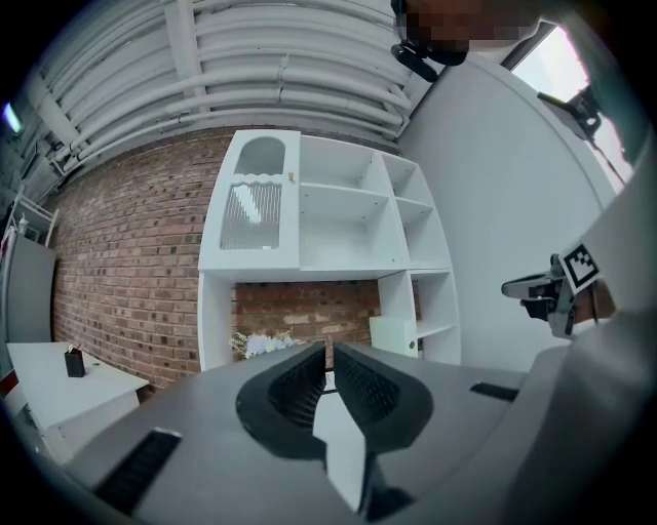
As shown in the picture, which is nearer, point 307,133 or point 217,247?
point 217,247

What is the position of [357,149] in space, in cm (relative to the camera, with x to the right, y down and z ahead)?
(15.4, -60.0, 69.9)

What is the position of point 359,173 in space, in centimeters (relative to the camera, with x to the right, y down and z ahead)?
(19.2, -54.8, 86.1)

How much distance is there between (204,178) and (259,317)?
3.089 ft

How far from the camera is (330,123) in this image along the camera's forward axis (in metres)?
1.149

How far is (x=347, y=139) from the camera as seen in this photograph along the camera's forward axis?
116.1 centimetres

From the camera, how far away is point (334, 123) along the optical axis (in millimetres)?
1153

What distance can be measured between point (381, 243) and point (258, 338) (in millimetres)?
636

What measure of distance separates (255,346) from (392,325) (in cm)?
48.8

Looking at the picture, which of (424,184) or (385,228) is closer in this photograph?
(385,228)

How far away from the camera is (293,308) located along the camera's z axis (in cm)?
72.5

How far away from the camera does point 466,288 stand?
810 millimetres

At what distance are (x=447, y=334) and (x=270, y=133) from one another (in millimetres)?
1265

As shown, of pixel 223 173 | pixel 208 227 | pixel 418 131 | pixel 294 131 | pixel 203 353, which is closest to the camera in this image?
pixel 203 353

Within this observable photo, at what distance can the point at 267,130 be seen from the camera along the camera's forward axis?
0.562 meters

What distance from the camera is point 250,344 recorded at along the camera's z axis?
1.396 ft

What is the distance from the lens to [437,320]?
26.28 inches
